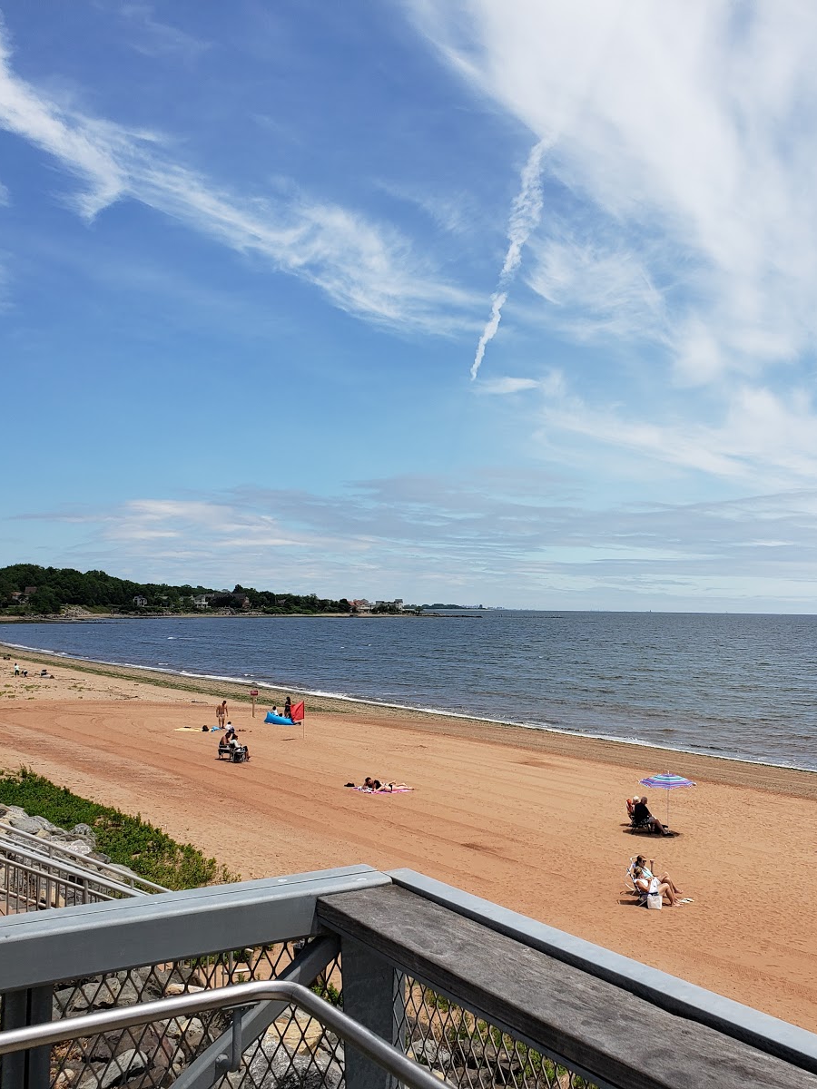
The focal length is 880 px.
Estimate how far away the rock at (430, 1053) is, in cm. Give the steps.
Edges: (408, 1046), (453, 1065)
Physical size ≈ 21.1 cm
Apparent size = √((453 - 408)² + (1065 - 1046)²) = 49 px
Depth = focal length · physical size / apparent size = 880 · 21.1 / 49 = 378.9 cm
